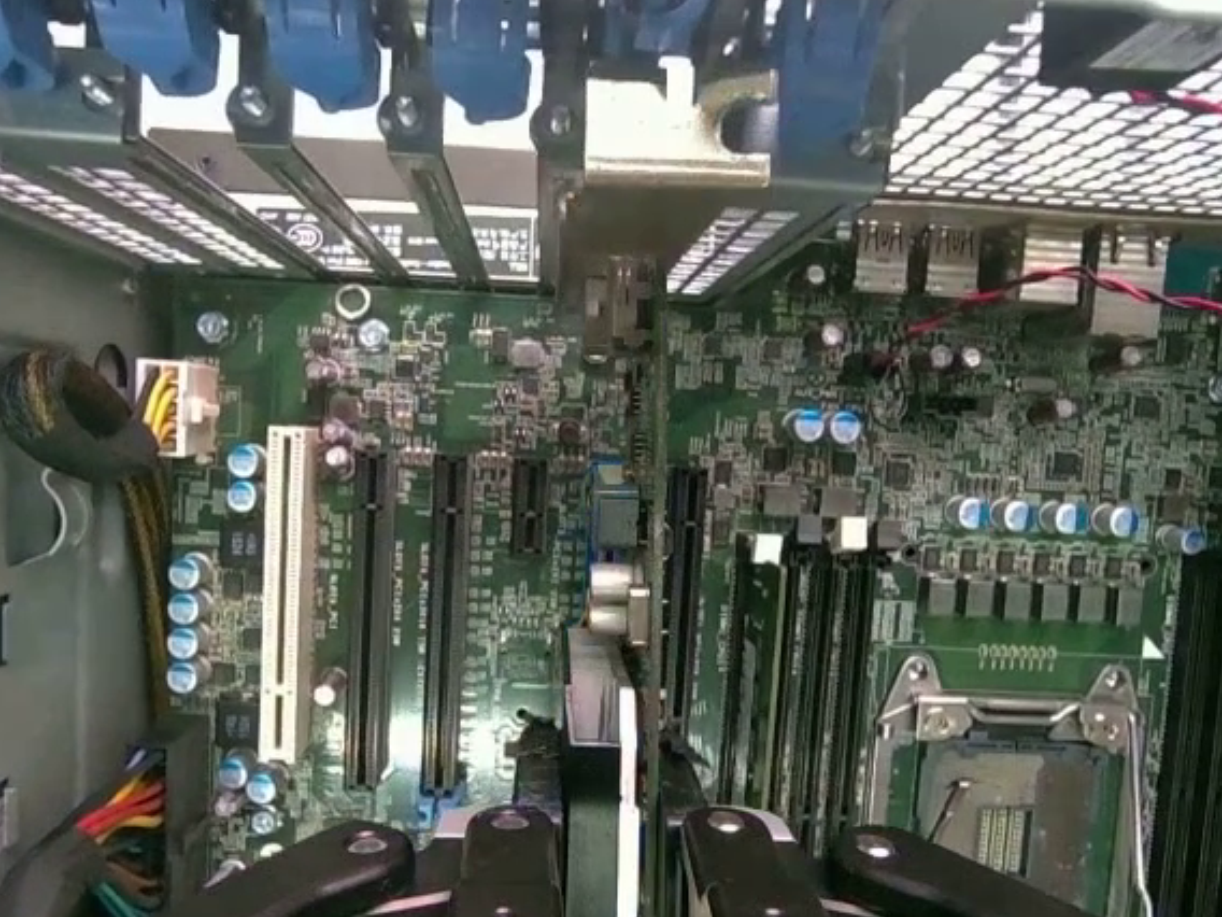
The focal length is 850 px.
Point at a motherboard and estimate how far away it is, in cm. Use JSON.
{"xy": [911, 580], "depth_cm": 22.9}
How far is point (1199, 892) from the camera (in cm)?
23.5
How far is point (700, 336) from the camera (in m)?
0.224
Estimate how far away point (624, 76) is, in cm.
11.1
